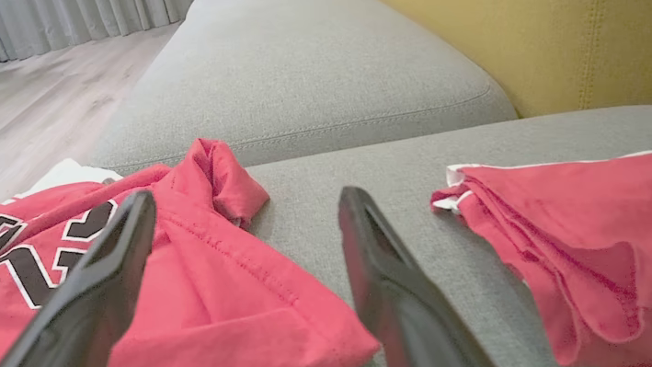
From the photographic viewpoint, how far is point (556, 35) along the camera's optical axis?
1.749 feet

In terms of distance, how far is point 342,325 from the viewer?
0.668ft

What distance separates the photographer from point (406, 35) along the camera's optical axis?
28.84 inches

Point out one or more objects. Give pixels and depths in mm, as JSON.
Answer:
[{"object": "red jersey", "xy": [222, 296], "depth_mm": 223}, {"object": "grey sofa seat", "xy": [296, 66], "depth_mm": 643}]

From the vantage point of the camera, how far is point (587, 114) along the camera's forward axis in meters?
0.437

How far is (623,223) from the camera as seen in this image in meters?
0.217

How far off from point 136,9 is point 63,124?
1.911 m

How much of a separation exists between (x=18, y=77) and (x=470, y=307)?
10.631 ft

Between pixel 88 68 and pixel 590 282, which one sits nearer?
pixel 590 282

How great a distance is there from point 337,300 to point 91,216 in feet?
0.594

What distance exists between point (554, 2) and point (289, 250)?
426 millimetres

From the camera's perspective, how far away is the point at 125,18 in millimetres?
3238

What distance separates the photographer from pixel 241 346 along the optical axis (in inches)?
7.65

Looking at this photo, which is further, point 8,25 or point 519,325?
point 8,25

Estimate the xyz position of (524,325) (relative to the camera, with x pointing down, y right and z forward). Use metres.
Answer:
(0.062, 0.086, 0.220)

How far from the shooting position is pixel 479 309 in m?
0.229

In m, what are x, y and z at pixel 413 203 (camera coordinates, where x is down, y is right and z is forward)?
(0.013, 0.055, 0.309)

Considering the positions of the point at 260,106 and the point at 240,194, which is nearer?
the point at 240,194
